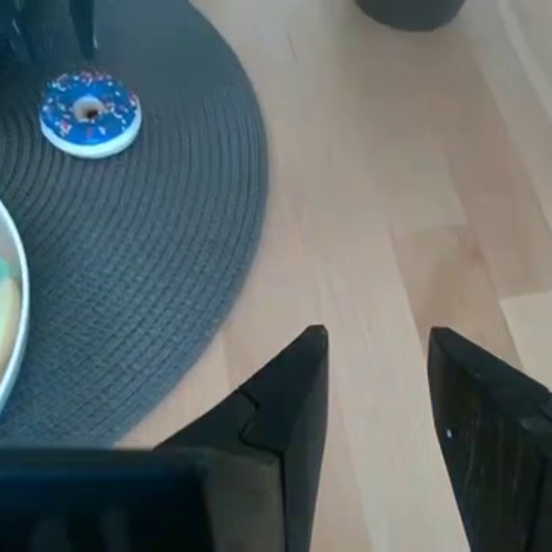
Which way is the tiny sprinkled donut at [92, 108] from the fingertips, left or right, and how far (mm)? A rough figure will do. Tell me briefly.
=> Something like 139 millimetres to the left.
I need the approach-axis distance from the fingertips to the tiny sprinkled donut at [92, 108]. Answer in mm. A rough figure will do. Answer in a sentence.
=> That'd be 180 millimetres.
Camera frame question: should the TCP go up or down to point at the tiny sprinkled donut at [92, 108]? Answer in a sentence.
=> The answer is up.
